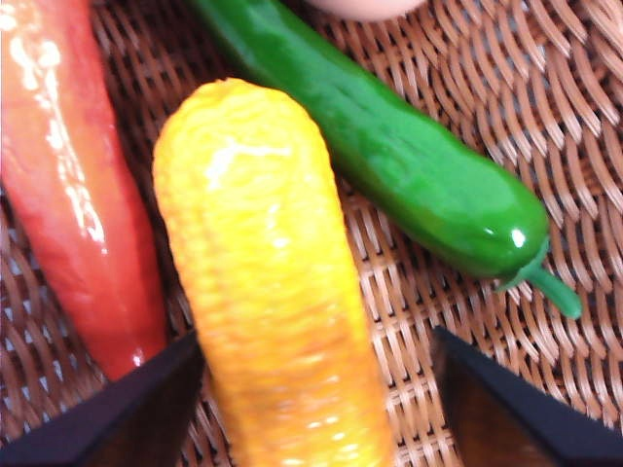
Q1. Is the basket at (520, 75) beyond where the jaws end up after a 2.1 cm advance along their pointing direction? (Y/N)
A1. Y

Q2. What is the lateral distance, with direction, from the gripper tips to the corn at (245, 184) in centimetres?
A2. 1.8 cm to the left

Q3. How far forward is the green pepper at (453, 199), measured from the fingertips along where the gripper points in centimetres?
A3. 1.7 cm

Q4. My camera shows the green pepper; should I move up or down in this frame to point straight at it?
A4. up

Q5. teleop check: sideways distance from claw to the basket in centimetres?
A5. 6.1 cm to the right

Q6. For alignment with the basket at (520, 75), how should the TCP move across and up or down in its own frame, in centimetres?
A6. 6.1 cm to the right / 6.9 cm up

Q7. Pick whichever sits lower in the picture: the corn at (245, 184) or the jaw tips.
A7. the jaw tips

